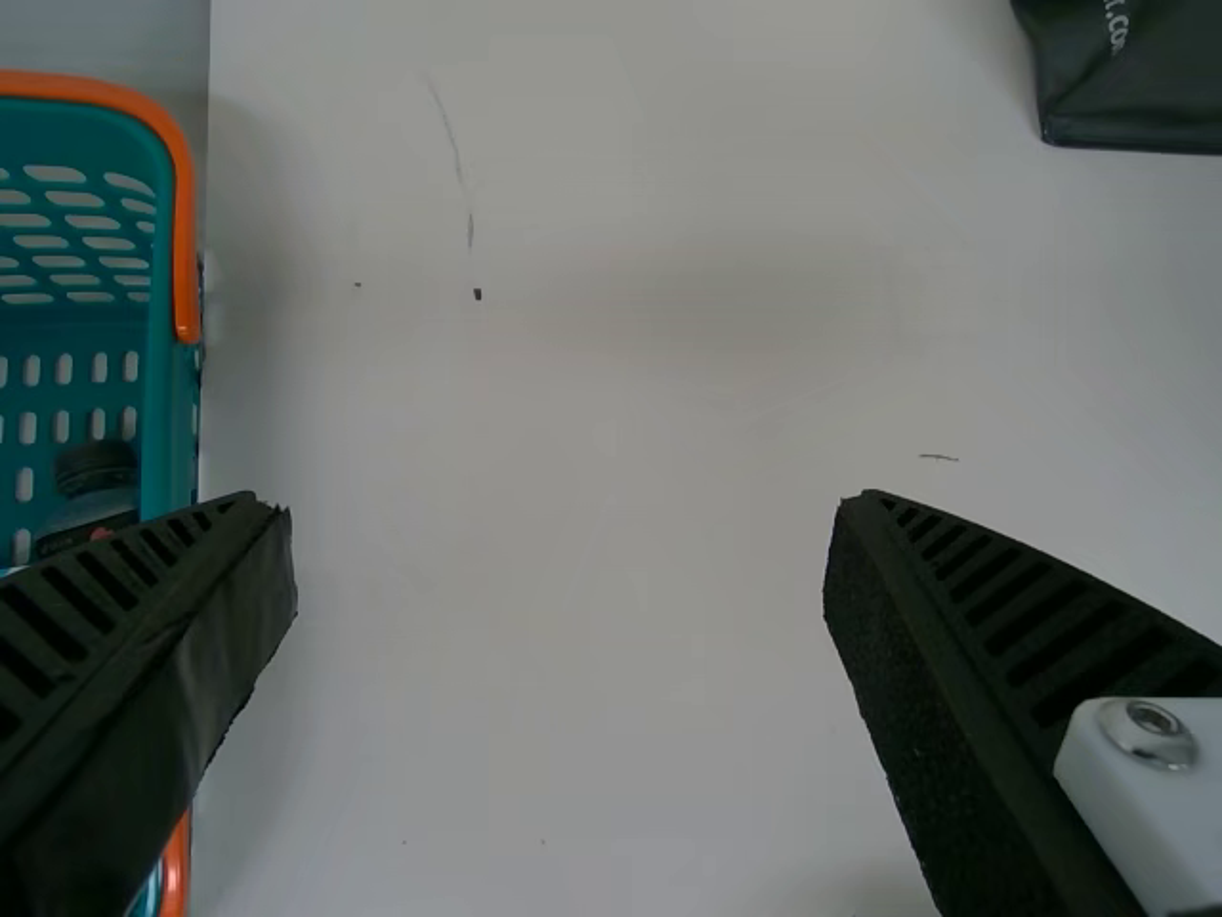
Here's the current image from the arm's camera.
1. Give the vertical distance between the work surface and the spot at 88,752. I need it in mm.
272 mm.
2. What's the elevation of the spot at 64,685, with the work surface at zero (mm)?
266 mm.
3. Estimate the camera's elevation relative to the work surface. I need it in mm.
352 mm.
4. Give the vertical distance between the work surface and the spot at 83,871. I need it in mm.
269 mm.
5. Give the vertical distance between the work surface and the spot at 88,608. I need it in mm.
256 mm.
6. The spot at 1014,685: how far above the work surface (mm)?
281 mm.
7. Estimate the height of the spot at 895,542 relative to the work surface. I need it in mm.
261 mm.
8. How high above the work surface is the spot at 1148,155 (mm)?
0 mm.
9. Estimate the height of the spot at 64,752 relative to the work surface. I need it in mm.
273 mm.
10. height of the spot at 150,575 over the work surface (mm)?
250 mm.
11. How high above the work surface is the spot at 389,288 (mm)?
0 mm.
